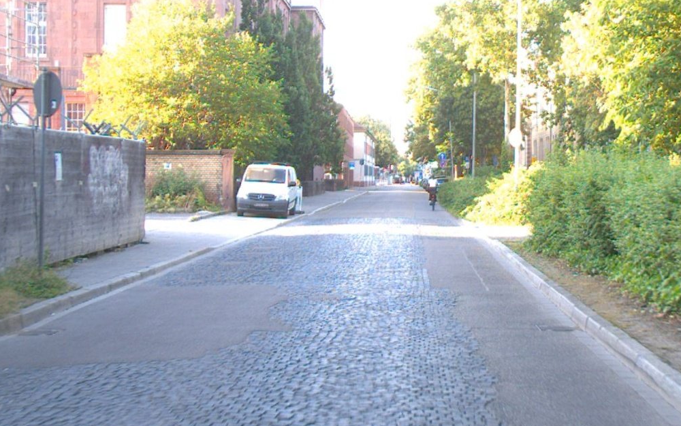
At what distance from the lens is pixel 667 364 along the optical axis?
352 inches

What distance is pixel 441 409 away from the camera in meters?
7.87

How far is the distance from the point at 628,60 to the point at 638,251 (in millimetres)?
13269

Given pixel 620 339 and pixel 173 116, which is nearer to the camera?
pixel 620 339

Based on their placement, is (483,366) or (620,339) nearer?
(483,366)

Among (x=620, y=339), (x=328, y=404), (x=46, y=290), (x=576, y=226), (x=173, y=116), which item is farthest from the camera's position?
(x=173, y=116)

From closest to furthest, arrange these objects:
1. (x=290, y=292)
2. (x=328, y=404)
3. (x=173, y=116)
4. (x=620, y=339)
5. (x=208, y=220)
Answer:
(x=328, y=404) < (x=620, y=339) < (x=290, y=292) < (x=208, y=220) < (x=173, y=116)

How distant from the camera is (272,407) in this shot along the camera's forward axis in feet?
25.8

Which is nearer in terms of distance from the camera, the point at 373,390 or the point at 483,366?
the point at 373,390

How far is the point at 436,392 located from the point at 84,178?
503 inches

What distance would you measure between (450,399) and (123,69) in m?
38.8

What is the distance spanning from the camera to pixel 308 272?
1941 centimetres

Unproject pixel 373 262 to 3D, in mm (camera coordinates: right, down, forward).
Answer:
(655, 920, 21526)

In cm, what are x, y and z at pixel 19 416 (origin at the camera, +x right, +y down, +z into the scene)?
(-223, 135, 795)

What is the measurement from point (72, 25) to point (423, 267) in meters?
39.2

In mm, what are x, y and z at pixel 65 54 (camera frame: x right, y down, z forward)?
(-13490, -7475, 55341)

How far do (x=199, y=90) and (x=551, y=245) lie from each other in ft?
79.1

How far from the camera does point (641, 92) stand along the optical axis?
77.5 ft

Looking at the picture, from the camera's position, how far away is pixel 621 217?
53.6ft

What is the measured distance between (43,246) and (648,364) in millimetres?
11108

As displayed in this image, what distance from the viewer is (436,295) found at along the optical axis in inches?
614

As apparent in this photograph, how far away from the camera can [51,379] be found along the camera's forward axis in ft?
31.3

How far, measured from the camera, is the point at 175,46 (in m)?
43.3
